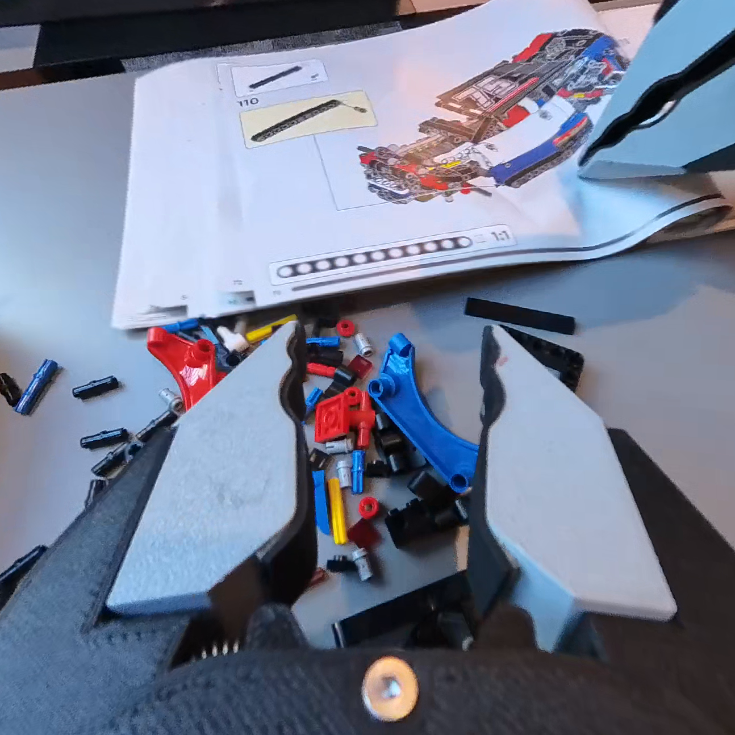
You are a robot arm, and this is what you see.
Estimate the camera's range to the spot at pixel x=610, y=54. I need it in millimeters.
261 mm

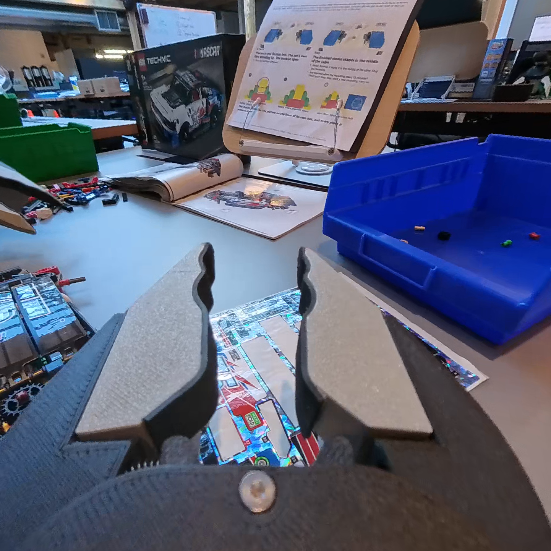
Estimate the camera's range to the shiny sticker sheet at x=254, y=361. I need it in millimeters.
233 mm

